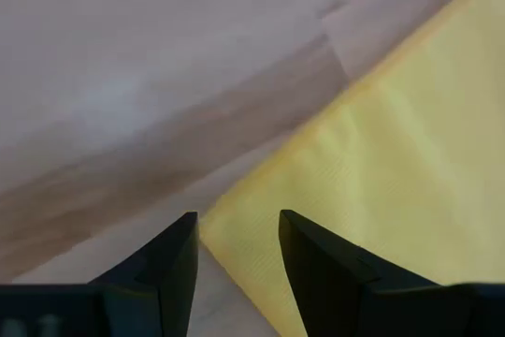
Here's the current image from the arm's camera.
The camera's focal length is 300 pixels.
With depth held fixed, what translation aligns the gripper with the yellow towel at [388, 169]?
73 mm right, 8 mm up.
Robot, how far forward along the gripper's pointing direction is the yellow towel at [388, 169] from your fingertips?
36 mm.
